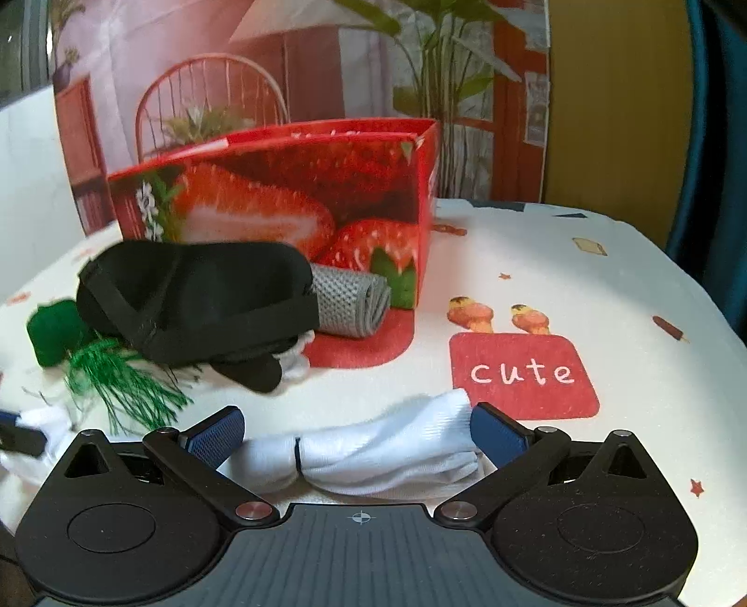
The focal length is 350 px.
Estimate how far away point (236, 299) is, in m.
0.224
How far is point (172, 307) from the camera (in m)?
0.228
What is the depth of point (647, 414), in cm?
16.0
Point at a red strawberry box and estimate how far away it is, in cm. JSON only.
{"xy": [341, 190], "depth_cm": 22.0}
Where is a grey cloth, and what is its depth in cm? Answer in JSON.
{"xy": [354, 300], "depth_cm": 21.6}
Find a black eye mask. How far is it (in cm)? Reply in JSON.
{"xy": [195, 302], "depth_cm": 22.7}
